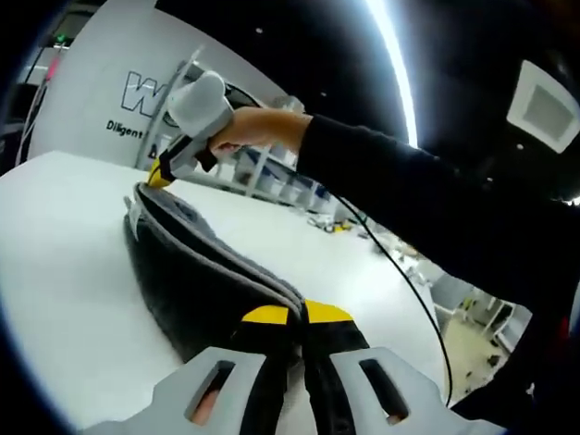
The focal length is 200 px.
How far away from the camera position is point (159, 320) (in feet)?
0.451

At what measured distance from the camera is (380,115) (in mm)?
2974

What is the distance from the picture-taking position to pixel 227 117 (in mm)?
209

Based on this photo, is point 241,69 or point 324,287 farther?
point 241,69

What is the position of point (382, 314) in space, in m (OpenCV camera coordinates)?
(0.184, 0.195, 0.327)

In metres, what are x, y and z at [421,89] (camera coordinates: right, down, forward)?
(1.798, -1.757, 1.800)

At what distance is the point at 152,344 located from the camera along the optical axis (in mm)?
109

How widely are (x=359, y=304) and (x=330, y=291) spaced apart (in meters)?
0.066

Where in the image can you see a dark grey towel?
[194, 276]

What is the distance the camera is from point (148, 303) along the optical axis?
0.493 ft

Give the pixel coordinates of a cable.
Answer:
(401,271)

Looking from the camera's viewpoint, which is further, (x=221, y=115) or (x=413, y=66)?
(x=413, y=66)

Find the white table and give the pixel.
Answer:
(59, 243)

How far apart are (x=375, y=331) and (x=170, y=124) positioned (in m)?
2.830

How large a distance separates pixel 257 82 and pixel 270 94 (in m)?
0.362

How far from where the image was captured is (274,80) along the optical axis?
291.2 centimetres

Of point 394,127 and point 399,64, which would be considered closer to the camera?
point 399,64

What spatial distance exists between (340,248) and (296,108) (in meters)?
2.665

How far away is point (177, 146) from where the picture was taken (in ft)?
0.770

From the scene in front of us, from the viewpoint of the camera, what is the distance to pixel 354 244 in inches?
42.17
